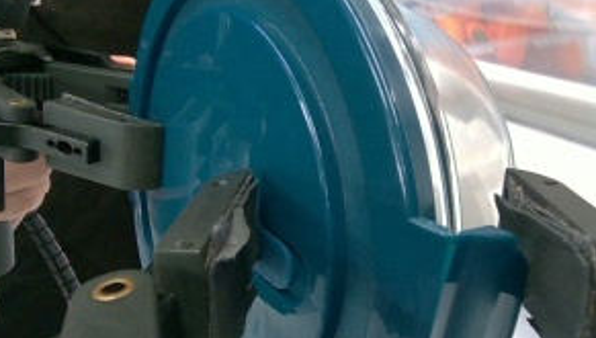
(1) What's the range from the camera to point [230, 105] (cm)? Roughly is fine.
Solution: 12 centimetres
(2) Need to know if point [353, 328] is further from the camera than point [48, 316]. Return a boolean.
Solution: False
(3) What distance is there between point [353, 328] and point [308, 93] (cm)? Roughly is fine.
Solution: 5 centimetres
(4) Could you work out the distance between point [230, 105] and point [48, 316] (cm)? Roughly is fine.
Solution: 137 centimetres
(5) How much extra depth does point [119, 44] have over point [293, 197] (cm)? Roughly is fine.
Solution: 106 centimetres
